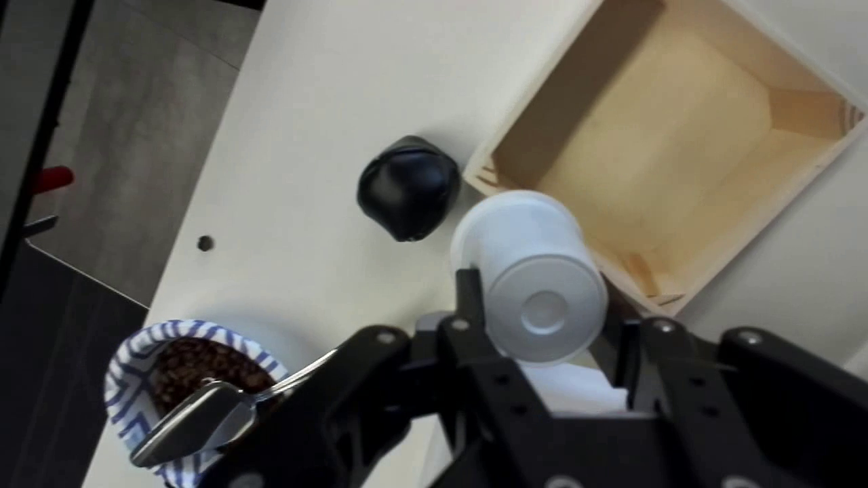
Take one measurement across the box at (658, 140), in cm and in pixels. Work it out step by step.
Physical span: about 14.0 cm
Edge pixels: (552, 58), (766, 224)
Apparent span = sqrt((766 - 552)^2 + (224 - 58)^2) = 271 px
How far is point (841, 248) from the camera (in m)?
0.304
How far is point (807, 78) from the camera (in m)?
0.232
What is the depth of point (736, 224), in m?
0.259
